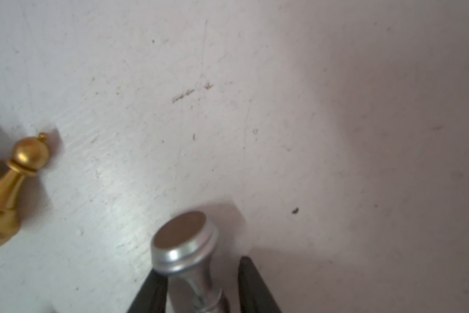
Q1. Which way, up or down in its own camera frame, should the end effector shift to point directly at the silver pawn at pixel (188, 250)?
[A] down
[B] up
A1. B

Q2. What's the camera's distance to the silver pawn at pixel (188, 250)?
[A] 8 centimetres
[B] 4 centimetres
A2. A

